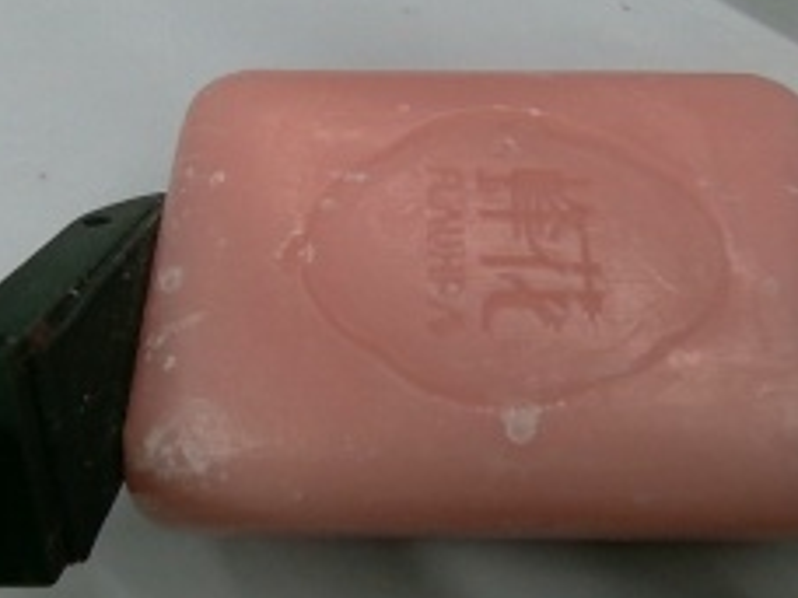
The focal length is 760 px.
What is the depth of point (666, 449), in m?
0.07
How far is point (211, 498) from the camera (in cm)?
6.7
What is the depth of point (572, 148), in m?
0.08
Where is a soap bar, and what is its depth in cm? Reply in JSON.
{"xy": [509, 326], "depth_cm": 7.1}
